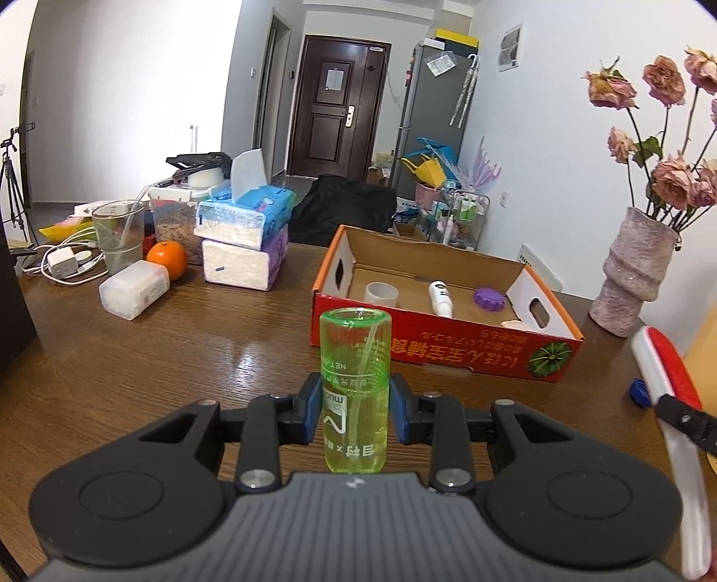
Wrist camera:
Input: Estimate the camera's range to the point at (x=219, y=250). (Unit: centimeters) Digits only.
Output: 42.1
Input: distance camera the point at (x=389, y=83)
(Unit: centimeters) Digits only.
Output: 379.6
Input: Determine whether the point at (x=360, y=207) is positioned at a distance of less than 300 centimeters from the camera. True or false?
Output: true
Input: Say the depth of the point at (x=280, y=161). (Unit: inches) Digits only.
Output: 162.4
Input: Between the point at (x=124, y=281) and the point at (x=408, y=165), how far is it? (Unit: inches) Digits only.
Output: 102.1
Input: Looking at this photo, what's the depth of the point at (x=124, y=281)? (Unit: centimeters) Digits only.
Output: 34.3
